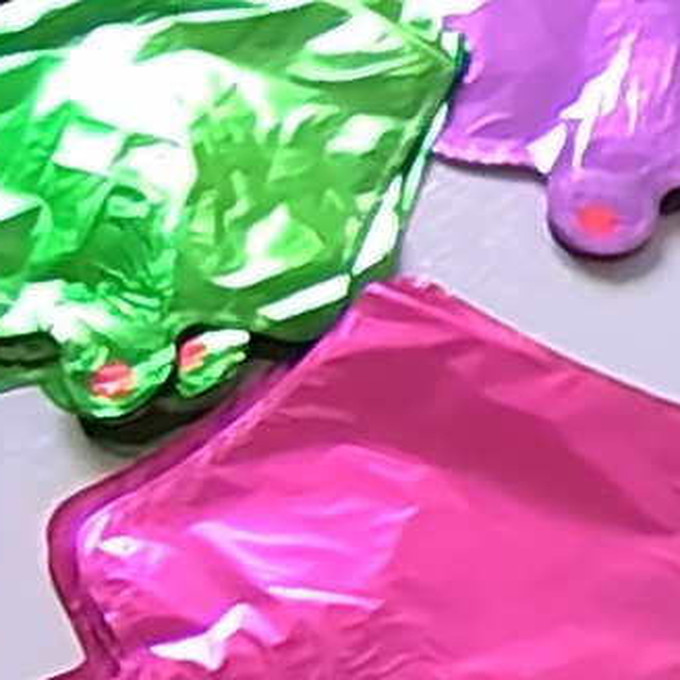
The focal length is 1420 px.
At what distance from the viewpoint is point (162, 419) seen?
1.715 ft

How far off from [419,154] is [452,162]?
14 millimetres

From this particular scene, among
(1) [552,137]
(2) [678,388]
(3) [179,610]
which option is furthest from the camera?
(1) [552,137]

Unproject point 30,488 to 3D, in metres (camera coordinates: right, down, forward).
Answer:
(-0.116, 0.056, 0.532)

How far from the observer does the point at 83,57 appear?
24.71 inches

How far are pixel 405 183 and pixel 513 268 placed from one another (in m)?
0.06

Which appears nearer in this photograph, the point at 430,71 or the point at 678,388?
the point at 678,388

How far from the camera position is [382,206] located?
1.900 feet

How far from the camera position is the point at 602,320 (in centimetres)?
55.1

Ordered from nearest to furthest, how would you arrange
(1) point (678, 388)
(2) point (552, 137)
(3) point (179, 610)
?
(3) point (179, 610) < (1) point (678, 388) < (2) point (552, 137)

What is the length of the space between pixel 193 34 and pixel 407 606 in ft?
0.95

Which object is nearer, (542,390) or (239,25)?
(542,390)

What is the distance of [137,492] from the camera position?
50.5 centimetres

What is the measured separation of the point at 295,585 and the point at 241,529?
2.9 centimetres

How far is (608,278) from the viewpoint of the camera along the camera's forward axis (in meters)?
0.57

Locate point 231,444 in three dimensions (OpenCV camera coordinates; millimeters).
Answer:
(-40, 38, 517)

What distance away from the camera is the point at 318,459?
1.688ft

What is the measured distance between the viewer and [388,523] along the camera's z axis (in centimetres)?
49.9

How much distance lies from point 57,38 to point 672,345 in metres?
0.31

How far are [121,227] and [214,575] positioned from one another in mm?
157

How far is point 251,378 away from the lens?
532 millimetres

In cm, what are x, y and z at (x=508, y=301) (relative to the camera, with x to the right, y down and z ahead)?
(6.6, -1.5, 55.9)

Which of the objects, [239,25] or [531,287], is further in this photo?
[239,25]
